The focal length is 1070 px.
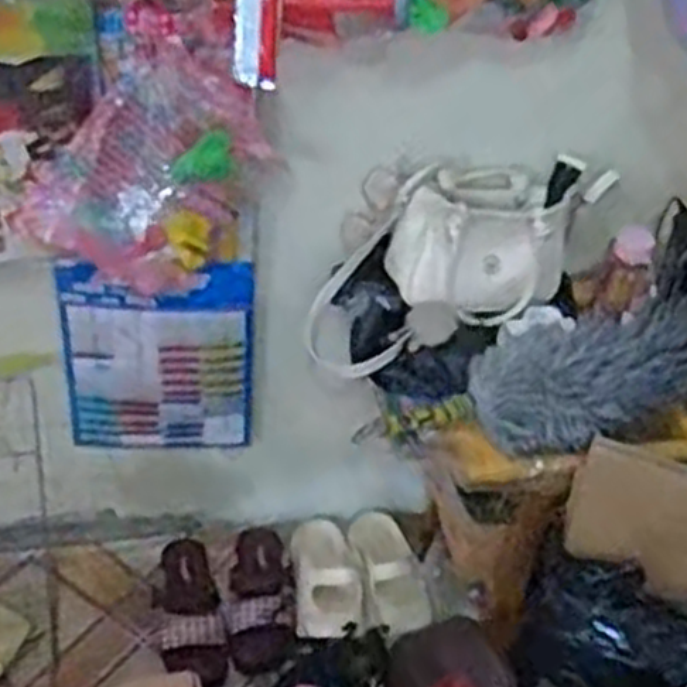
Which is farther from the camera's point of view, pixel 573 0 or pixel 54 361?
pixel 54 361

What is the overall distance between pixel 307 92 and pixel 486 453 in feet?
1.496

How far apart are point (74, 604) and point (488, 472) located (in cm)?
74.8

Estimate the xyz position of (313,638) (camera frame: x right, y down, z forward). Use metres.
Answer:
(-0.043, 0.427, 1.581)

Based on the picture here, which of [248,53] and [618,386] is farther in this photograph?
[618,386]

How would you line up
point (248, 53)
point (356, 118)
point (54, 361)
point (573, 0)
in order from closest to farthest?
point (248, 53) → point (573, 0) → point (356, 118) → point (54, 361)

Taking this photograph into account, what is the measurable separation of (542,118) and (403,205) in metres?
0.204

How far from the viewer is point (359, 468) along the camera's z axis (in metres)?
1.679

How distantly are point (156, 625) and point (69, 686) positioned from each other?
14.2 centimetres

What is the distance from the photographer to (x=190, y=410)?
5.065ft

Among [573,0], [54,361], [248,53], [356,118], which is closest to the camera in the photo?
[248,53]

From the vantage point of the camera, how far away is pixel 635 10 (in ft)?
3.960

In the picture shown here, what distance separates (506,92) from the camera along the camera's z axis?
49.93 inches

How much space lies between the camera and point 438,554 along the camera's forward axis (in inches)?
63.14

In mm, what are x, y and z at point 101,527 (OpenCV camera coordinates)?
(-377, 286, 1705)

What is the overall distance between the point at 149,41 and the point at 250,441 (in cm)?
67.5

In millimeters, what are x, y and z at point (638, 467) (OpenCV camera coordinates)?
(328, 137, 1183)

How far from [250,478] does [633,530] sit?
66.2 cm

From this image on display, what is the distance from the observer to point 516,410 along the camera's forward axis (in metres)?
1.196

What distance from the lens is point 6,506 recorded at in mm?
1550

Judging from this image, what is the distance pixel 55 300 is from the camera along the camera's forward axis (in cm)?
140.0

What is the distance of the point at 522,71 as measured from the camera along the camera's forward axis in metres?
1.250

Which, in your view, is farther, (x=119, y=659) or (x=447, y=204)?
(x=119, y=659)
